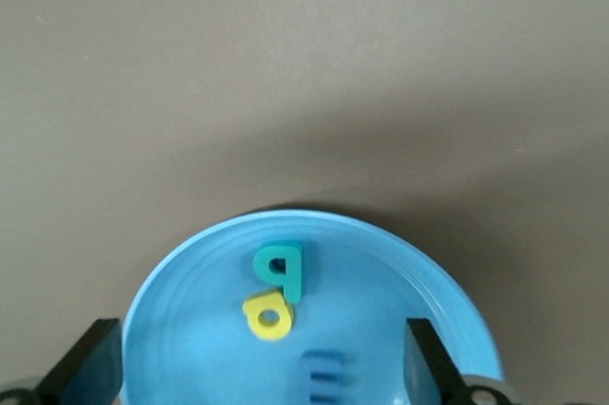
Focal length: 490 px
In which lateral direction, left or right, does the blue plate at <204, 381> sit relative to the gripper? Left
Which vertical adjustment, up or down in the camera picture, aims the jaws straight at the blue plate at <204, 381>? Down
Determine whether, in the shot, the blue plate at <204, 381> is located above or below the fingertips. Below
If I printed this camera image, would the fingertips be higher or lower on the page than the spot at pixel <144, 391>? Higher
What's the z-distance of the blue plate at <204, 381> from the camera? Approximately 27.1 centimetres
